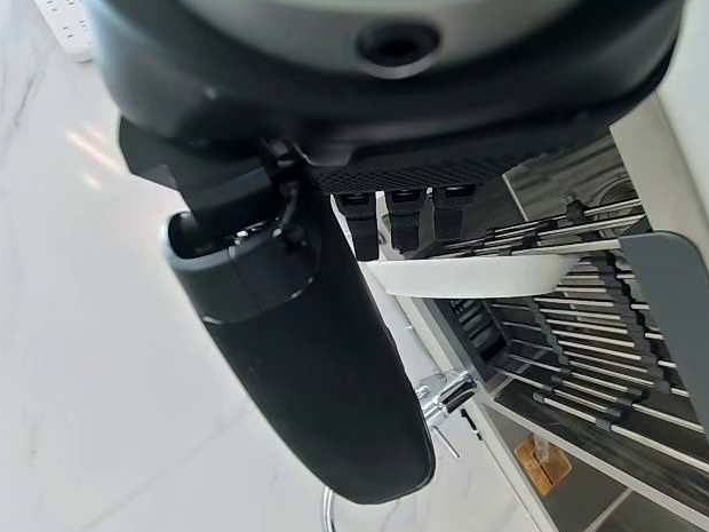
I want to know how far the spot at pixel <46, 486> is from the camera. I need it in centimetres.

Roughly 45.6 centimetres.

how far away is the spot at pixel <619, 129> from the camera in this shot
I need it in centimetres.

I'd say 15.1 centimetres.

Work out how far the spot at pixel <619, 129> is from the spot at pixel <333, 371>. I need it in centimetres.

About 16.7 centimetres, straight-line.

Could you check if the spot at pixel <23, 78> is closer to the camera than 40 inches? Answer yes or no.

Yes

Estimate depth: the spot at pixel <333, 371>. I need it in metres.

Around 0.064 metres.

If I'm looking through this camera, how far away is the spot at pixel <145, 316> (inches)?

Around 19.5 inches.

